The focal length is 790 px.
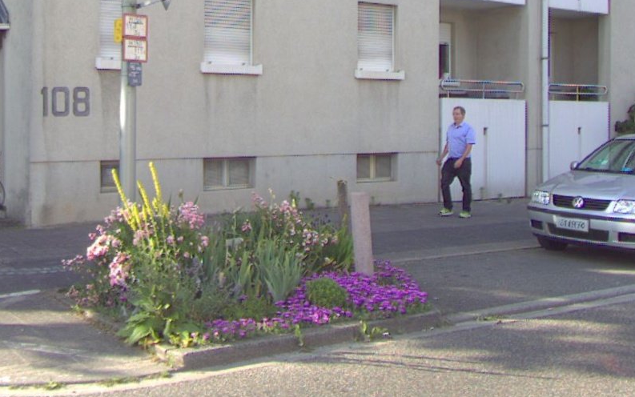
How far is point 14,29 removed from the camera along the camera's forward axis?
1014 centimetres

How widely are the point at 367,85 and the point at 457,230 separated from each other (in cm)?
380

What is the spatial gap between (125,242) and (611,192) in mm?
5705

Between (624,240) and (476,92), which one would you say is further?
(476,92)

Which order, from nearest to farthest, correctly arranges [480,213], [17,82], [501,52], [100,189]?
[17,82] → [100,189] → [480,213] → [501,52]

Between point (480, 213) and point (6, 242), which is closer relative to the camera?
point (6, 242)

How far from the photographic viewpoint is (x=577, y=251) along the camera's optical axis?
10126mm

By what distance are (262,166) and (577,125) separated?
8342 millimetres

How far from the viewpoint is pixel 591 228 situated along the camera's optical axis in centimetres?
952

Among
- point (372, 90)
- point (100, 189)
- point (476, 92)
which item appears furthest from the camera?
point (476, 92)

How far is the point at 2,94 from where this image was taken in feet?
34.7

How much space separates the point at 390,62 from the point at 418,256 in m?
5.93

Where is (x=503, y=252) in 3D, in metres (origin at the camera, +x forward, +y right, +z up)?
(9.82, 2.07, -0.56)

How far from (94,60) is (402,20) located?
617 centimetres

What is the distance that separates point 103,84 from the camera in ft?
34.8

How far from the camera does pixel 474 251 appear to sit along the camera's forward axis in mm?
9627

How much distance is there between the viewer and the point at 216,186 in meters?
12.1

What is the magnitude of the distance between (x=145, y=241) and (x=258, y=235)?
1.75 m

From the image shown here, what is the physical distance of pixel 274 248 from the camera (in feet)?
23.1

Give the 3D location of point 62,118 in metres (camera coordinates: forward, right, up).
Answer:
(10.24, -3.43, 1.02)

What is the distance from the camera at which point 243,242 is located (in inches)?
287

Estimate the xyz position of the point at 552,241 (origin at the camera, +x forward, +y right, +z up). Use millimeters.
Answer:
(10497, 2779, -463)

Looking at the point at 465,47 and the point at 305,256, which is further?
the point at 465,47
